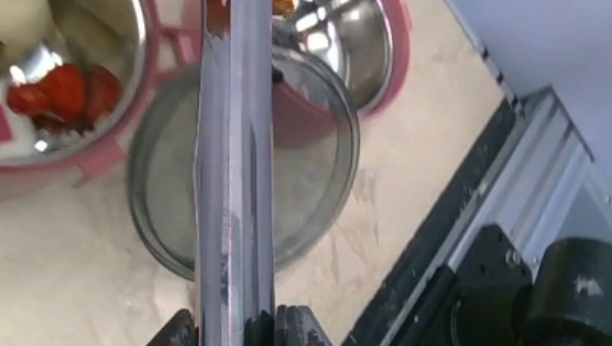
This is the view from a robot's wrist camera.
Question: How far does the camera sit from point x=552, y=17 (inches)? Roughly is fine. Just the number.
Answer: 26

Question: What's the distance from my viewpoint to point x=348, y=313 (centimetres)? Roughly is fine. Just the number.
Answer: 47

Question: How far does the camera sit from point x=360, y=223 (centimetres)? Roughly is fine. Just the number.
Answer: 50

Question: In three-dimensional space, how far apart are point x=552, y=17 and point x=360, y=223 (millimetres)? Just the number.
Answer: 317

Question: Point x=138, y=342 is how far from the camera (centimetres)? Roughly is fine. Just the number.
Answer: 36

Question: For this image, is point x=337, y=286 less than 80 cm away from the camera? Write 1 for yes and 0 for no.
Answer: 1

